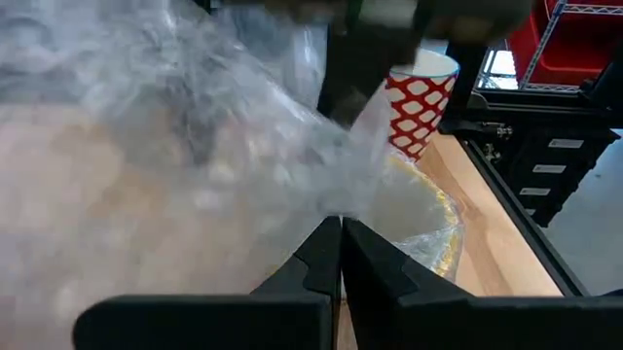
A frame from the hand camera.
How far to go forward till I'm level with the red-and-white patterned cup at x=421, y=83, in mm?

165 mm

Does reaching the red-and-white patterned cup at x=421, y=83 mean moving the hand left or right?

right

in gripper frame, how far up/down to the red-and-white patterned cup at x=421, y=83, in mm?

up 42 mm

